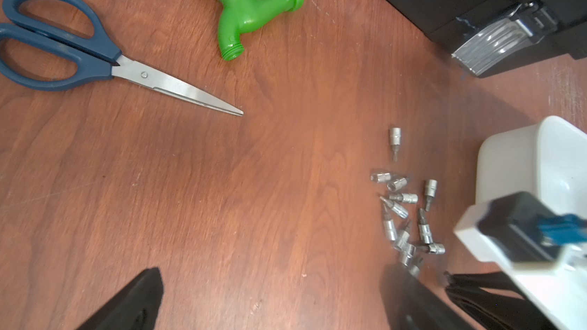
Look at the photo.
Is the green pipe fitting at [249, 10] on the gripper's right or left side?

Left

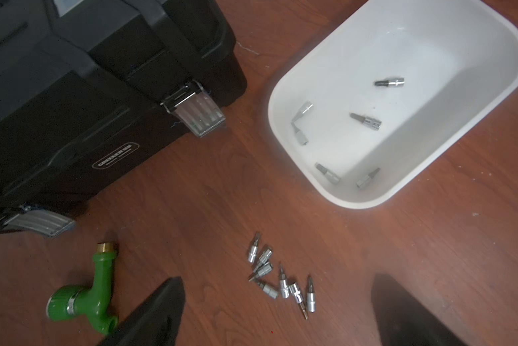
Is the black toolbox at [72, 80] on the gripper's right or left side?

Left

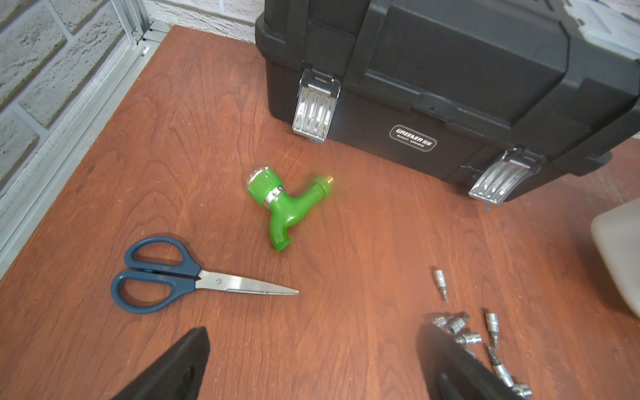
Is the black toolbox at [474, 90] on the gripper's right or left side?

Right

